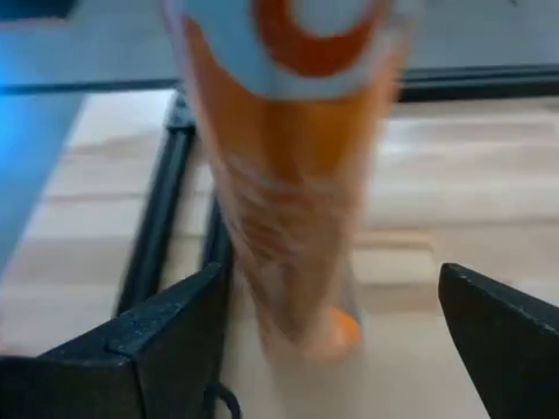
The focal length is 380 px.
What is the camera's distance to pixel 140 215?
0.328 metres

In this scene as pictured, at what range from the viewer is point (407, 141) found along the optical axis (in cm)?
33.1

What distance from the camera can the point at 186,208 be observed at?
0.324m

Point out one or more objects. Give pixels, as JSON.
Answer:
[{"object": "bag", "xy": [287, 199]}]

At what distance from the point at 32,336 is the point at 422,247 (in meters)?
0.294

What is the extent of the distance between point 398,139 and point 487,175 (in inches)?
3.15

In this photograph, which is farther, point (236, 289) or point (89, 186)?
point (89, 186)

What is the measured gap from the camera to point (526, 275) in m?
0.252

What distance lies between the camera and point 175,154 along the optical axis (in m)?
0.349

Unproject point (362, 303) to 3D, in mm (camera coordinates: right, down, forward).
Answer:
(59, 66, 261)

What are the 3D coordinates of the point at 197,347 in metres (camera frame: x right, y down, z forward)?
(-0.018, 0.030, 0.084)

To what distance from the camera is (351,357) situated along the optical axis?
24.2cm

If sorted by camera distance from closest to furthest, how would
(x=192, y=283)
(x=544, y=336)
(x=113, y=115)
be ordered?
(x=544, y=336) → (x=192, y=283) → (x=113, y=115)

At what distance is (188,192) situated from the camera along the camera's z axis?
0.333 metres

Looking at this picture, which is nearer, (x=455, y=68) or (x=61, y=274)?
(x=61, y=274)

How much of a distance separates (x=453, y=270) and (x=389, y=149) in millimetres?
249

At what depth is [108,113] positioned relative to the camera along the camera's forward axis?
1.340 ft

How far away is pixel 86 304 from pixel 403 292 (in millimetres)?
234
